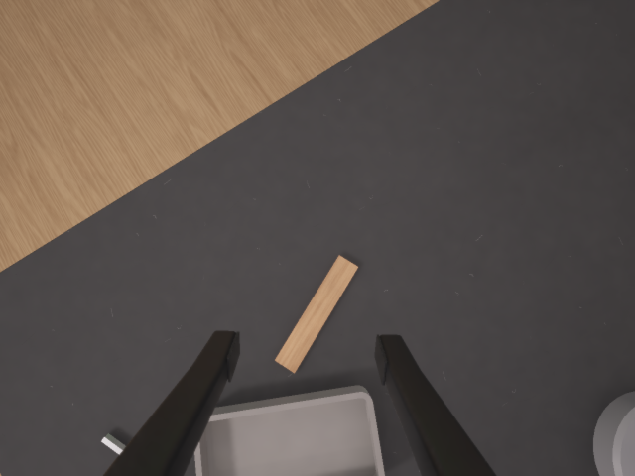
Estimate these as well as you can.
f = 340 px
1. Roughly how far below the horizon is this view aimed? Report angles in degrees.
80
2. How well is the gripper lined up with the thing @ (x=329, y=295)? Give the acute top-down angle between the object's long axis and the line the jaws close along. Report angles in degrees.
60
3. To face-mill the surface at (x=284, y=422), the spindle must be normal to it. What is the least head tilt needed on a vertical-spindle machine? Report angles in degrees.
0
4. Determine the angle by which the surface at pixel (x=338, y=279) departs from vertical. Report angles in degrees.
90
